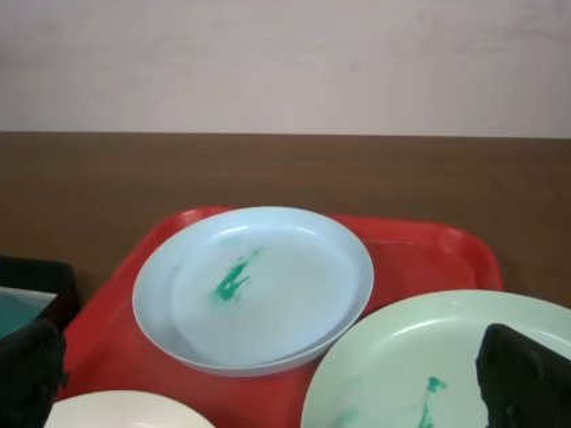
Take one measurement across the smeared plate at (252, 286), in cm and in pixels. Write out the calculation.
Physical size ~ 18.4 cm
Edge pixels: (133, 291), (371, 291)
Apparent size = 371 - 133 = 238 px
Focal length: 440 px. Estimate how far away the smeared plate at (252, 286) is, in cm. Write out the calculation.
Depth = focal length * physical size / apparent size = 440 * 18.4 / 238 = 34.0 cm
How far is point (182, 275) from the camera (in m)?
0.379
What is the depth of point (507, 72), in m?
0.536
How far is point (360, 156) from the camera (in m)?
0.564
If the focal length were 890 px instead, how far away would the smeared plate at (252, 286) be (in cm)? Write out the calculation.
Depth = focal length * physical size / apparent size = 890 * 18.4 / 238 = 68.8 cm
